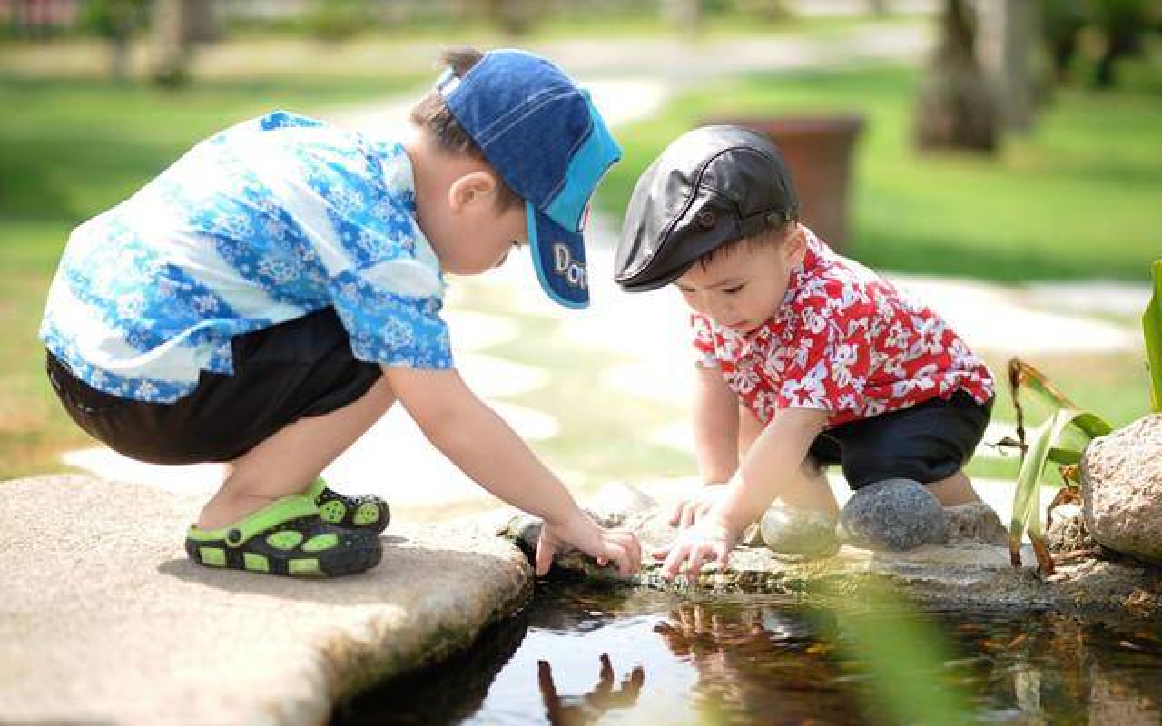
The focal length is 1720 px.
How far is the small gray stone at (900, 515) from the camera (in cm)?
308.0
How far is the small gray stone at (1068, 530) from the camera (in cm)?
307.2
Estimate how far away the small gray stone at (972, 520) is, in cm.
319.3
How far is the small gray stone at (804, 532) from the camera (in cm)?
306.1
